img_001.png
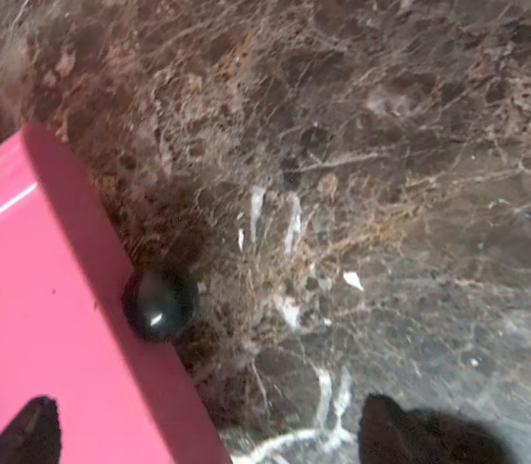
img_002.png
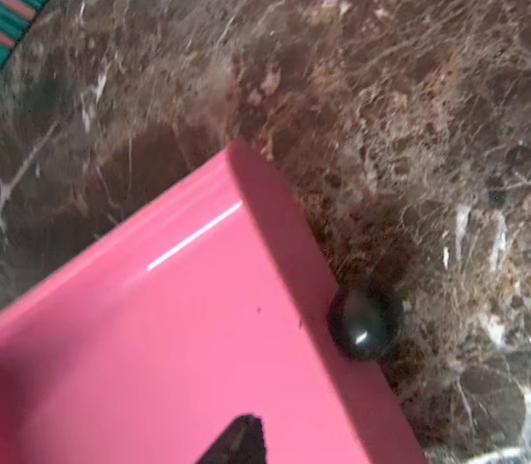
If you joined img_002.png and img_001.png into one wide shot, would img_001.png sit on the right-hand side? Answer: Yes.
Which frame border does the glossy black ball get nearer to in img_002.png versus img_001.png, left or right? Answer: Right.
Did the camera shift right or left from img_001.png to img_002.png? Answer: Left.
